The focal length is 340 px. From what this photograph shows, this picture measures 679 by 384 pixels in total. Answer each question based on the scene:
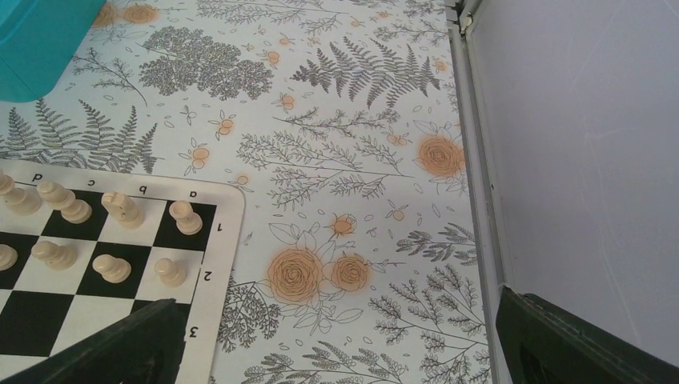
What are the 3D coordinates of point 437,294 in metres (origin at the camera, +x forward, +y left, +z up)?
(0.263, -0.074, -0.076)

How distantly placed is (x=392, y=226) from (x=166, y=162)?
191 millimetres

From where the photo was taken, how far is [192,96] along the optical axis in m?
0.310

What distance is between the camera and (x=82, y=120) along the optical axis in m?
0.282

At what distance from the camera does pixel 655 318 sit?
20.0cm

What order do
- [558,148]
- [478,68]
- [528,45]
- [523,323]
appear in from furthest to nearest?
[478,68] > [528,45] > [558,148] > [523,323]

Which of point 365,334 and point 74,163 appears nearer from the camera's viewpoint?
point 365,334

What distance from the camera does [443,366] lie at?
240mm

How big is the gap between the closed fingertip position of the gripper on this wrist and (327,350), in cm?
15.6

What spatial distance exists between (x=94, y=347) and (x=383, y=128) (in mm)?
291

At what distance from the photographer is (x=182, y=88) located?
1.025 ft

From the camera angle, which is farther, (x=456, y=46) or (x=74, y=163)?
(x=456, y=46)

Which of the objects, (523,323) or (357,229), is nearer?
(523,323)

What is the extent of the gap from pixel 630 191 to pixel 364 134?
20.2cm

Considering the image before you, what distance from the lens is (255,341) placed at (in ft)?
0.751

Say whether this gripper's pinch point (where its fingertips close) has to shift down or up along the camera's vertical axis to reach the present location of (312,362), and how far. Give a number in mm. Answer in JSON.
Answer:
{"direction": "down", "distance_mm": 78}

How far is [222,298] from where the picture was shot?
0.236 metres

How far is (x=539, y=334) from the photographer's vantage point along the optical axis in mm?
82

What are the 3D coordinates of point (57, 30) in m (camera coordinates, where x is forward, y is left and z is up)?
(0.286, 0.239, 0.138)

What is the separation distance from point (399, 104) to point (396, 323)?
0.684 ft

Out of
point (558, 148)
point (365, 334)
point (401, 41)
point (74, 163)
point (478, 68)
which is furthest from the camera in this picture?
point (478, 68)

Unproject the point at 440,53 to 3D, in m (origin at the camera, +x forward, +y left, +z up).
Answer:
(0.390, -0.114, 0.162)

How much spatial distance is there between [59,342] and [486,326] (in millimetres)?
290

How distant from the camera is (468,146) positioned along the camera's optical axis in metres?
0.349

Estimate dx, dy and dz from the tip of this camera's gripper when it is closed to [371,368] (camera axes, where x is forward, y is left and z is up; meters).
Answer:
(0.137, -0.019, -0.084)

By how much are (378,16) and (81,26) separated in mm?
302

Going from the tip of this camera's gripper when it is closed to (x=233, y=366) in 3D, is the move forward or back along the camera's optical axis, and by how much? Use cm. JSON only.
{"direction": "forward", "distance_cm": 12.5}
